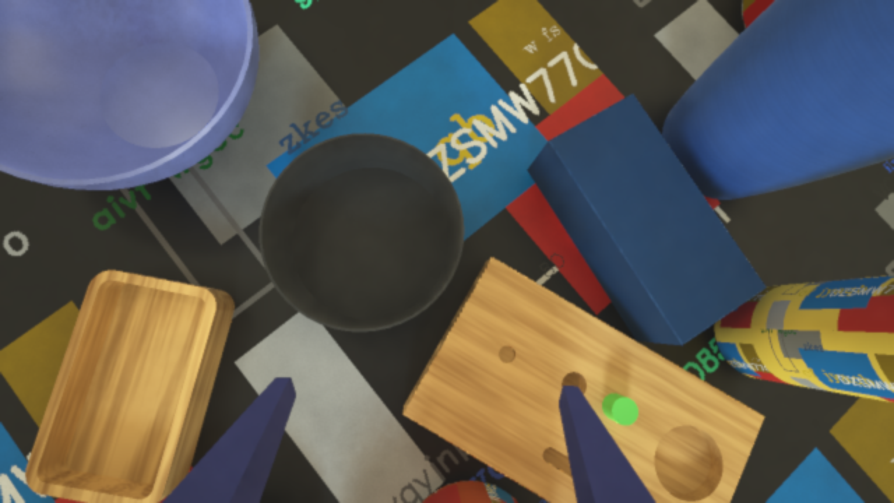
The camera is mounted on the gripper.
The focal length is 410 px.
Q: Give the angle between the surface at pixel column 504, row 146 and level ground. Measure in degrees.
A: 0
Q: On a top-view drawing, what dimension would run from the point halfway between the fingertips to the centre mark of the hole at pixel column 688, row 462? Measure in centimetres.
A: 14.8
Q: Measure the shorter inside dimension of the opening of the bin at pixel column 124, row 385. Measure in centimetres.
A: 5.5
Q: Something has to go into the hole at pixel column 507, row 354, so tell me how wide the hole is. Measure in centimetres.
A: 0.9
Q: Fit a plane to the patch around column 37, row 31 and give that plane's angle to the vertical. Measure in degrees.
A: 42
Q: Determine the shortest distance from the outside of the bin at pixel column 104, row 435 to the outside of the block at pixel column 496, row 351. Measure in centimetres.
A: 10.5
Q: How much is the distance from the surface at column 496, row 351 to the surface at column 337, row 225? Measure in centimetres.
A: 11.5
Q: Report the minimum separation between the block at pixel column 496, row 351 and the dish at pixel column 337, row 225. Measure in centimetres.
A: 1.4
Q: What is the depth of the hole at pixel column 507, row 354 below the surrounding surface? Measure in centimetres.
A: 0.4
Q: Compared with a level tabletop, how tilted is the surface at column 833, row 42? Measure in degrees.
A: 89
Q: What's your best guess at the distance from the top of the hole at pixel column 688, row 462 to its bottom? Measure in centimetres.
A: 0.9
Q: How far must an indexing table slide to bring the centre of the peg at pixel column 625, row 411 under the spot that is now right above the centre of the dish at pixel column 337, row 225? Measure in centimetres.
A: 16.0
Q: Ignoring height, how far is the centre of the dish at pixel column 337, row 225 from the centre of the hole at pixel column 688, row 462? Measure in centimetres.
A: 20.7
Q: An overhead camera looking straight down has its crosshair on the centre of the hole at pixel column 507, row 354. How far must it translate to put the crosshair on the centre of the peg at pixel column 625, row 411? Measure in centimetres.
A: 6.3
